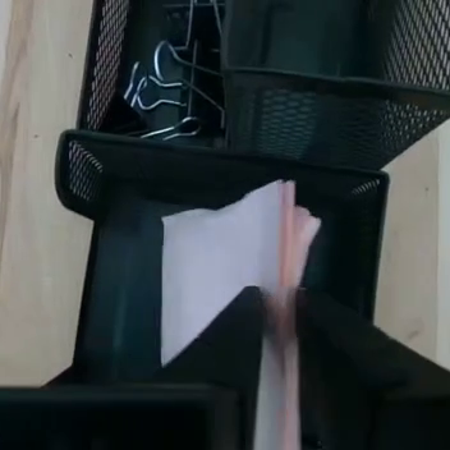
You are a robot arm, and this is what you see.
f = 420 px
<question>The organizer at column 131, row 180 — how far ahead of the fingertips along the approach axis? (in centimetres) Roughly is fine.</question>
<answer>6 centimetres</answer>
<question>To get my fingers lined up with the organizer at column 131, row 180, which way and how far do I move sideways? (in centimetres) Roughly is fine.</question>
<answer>left 5 centimetres</answer>
